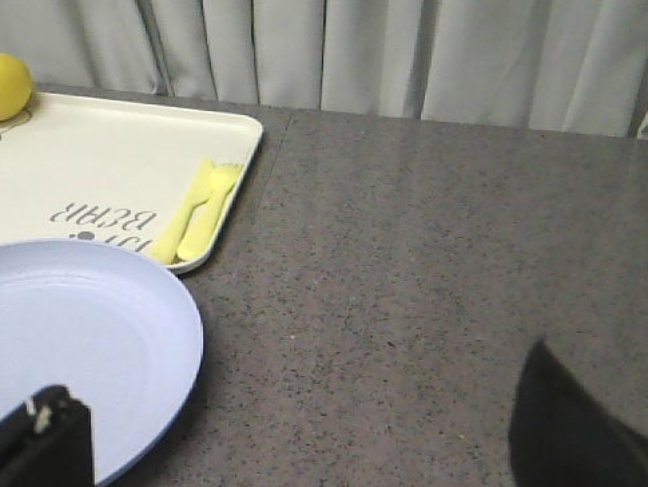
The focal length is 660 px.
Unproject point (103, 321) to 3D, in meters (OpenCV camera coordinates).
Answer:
(-0.152, 0.054, 0.445)

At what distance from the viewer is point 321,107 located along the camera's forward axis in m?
0.744

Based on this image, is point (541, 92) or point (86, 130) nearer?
point (86, 130)

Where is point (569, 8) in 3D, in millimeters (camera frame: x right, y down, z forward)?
(237, -227, 660)

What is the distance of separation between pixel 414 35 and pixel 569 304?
13.02 inches

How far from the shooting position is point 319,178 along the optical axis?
24.46 inches

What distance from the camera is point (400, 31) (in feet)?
2.252

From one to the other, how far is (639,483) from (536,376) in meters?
0.032

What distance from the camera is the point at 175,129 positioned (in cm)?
67.7

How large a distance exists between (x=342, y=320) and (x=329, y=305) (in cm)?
1.8

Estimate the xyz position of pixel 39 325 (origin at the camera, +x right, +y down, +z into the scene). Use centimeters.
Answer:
(-19.4, 5.6, 44.0)

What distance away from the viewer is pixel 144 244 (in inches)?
20.44

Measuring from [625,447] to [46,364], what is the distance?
0.397 meters

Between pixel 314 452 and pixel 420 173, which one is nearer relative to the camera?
pixel 314 452

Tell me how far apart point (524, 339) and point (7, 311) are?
35.9cm

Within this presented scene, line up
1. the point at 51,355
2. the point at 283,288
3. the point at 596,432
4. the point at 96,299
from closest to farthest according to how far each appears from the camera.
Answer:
the point at 596,432
the point at 51,355
the point at 96,299
the point at 283,288

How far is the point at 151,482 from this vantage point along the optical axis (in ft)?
1.166

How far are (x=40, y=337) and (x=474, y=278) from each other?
0.318 metres

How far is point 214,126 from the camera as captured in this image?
685 millimetres

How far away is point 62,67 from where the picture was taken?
0.752m

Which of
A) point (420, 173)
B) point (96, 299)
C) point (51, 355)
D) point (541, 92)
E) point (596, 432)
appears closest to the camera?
point (596, 432)

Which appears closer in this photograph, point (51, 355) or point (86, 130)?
point (51, 355)

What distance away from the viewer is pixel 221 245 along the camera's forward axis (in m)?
0.529
